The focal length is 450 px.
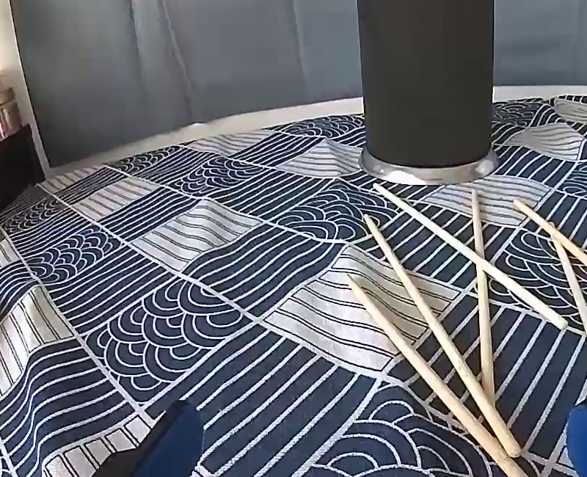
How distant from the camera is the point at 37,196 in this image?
482 millimetres

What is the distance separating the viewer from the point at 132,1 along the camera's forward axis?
49.6cm

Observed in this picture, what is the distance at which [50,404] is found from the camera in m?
0.18

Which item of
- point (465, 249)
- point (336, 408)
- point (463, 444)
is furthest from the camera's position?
point (465, 249)

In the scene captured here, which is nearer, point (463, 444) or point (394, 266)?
point (463, 444)

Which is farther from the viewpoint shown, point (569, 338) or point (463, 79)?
point (463, 79)

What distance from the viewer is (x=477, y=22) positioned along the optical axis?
28.1 cm

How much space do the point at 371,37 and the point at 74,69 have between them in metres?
0.43

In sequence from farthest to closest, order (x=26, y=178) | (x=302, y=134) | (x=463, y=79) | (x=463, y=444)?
(x=26, y=178), (x=302, y=134), (x=463, y=79), (x=463, y=444)

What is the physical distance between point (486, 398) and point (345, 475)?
61 millimetres

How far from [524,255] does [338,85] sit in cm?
40.1

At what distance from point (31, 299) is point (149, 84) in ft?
1.23

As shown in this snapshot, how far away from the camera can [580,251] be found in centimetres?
21.4

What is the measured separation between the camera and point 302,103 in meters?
0.58

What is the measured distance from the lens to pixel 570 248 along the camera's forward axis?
8.71 inches

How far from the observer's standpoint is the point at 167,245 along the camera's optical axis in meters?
0.31

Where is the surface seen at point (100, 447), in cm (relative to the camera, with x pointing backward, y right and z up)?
(-16.3, -8.4, -8.3)

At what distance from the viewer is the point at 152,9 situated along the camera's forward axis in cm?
50.4

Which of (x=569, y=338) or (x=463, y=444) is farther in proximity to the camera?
(x=569, y=338)

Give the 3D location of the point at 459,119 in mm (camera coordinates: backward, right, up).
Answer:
(-313, 120, 91)

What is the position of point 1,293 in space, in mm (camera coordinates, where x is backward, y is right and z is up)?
(-286, -221, -34)

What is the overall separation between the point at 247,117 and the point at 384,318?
1.435 feet
